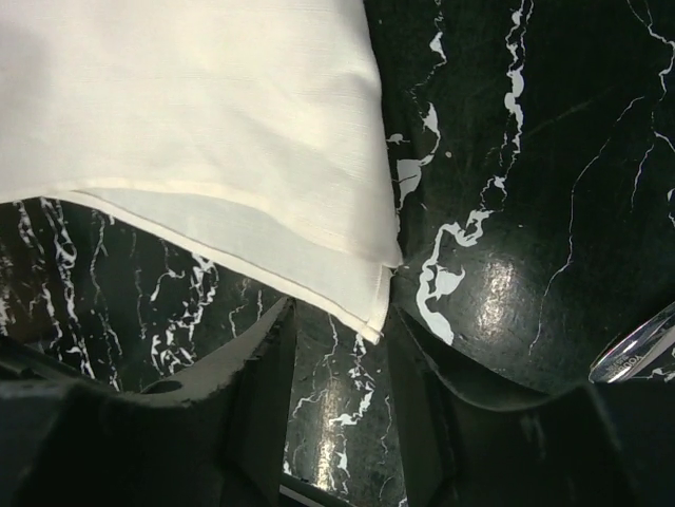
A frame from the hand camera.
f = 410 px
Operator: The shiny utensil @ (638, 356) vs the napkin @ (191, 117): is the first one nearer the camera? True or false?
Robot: True.
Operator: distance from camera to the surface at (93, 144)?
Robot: Roughly 30.3 centimetres.
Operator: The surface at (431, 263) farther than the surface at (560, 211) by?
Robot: Roughly 3.4 centimetres.
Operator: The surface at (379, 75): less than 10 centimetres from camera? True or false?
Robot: False.
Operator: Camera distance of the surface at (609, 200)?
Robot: Roughly 18.5 centimetres.
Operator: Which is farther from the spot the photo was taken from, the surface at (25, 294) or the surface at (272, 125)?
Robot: The surface at (25, 294).
